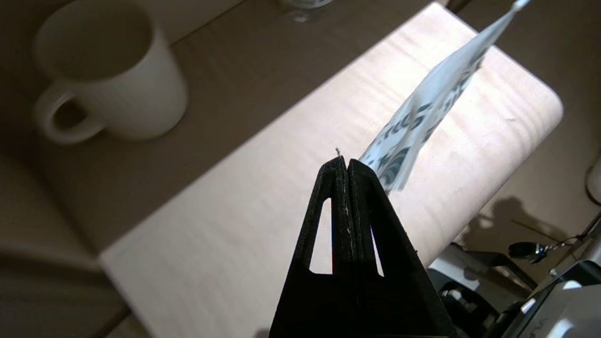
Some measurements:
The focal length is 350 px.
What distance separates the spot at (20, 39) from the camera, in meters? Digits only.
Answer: 0.297
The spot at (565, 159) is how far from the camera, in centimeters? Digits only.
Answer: 117.6
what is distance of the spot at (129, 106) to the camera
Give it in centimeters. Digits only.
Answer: 31.3
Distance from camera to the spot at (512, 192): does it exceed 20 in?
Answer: Yes
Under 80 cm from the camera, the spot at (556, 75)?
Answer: No
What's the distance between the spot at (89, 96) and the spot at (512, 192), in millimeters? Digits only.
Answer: 1231
